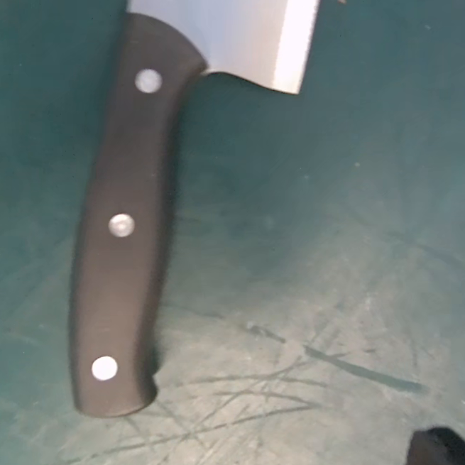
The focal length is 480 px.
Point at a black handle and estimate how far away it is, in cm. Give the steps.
Position in the image: (128, 199)
Edge pixels: (83, 210), (169, 223)
Apparent span = √((169 − 83)² + (223 − 210)²) = 87 px
Actual span ≈ 3.2 cm
Depth = focal length × actual span ÷ apparent span = 480 × 3.2 ÷ 87 = 17.7 cm
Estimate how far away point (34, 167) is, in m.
0.187
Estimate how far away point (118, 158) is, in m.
0.173
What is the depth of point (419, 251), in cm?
17.4
